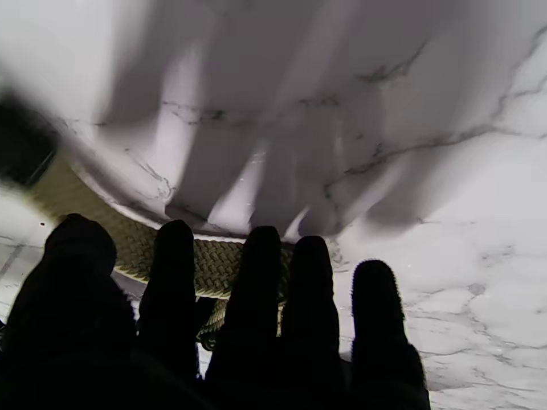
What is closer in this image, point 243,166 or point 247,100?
point 247,100

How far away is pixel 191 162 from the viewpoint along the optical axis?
129mm

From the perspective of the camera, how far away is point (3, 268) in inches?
9.95

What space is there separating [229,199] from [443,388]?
0.357m

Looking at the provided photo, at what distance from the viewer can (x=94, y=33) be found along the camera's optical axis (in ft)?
0.296

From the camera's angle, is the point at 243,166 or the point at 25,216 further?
the point at 25,216

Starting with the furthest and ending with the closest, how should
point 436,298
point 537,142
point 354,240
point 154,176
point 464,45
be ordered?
point 436,298, point 354,240, point 154,176, point 537,142, point 464,45

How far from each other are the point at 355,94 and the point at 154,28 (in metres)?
0.063

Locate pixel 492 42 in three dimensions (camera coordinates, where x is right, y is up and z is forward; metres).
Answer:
(0.055, 0.041, 0.087)

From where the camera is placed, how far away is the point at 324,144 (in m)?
0.117

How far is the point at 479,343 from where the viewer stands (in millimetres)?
245

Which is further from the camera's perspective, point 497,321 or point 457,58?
point 497,321

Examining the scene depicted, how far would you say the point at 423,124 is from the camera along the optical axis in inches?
4.23

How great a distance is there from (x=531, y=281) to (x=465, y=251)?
0.045 meters

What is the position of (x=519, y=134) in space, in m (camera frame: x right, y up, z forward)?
(0.076, 0.022, 0.108)

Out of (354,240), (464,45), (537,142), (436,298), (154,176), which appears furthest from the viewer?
(436,298)

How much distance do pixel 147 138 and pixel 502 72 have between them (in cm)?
11.5

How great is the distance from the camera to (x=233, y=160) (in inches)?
4.95

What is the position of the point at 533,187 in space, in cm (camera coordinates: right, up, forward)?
(9.2, 0.6, 12.4)

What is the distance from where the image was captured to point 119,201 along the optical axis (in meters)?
0.149

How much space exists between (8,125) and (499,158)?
18.8cm

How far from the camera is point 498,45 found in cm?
8.8
